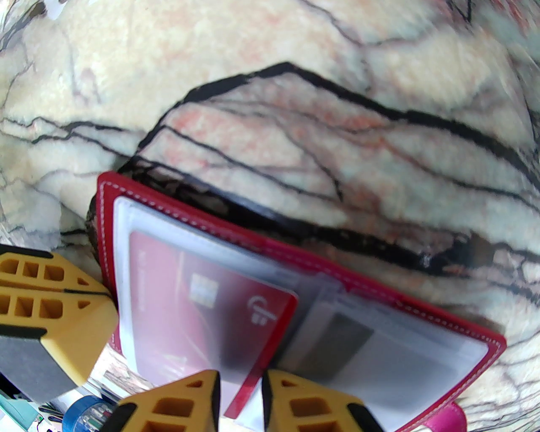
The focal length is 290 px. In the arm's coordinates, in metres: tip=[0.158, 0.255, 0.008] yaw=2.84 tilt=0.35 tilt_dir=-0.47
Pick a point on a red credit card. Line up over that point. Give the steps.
Red credit card: pixel (198, 303)
Going straight down, the gripper lands at: (250, 358)
Error right in the image ≈ -0.017 m
Error up in the image ≈ 0.023 m
Image right, in the arm's axes = (cos(yaw), sin(yaw)) = (cos(2.84), sin(2.84)) = (-0.955, 0.297)
Image up, in the arm's axes = (-sin(yaw), cos(yaw)) = (-0.297, -0.955)
Move = error right × image right + error up × image up = -0.017 × (-0.955, 0.297) + 0.023 × (-0.297, -0.955) = (0.009, -0.027) m
Goal = tip + move = (0.158, 0.255) + (0.009, -0.027) = (0.167, 0.228) m
Length of the move = √(0.009² + (-0.027)²) = 0.028 m
Lined up before the move (within 0.02 m)? 0.028 ≥ 0.02, so no
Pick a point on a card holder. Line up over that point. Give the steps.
Card holder: pixel (295, 261)
Going straight down, the gripper lands at: (250, 358)
Error right in the image ≈ 0.011 m
Error up in the image ≈ 0.043 m
Image right, in the arm's axes = (cos(yaw), sin(yaw)) = (cos(2.84), sin(2.84)) = (-0.955, 0.297)
Image up, in the arm's axes = (-sin(yaw), cos(yaw)) = (-0.297, -0.955)
Move = error right × image right + error up × image up = 0.011 × (-0.955, 0.297) + 0.043 × (-0.297, -0.955) = (-0.023, -0.038) m
Goal = tip + move = (0.158, 0.255) + (-0.023, -0.038) = (0.135, 0.217) m
Length of the move = √((-0.023)² + (-0.038)²) = 0.044 m
Lined up before the move (within 0.02 m)? 0.044 ≥ 0.02, so no
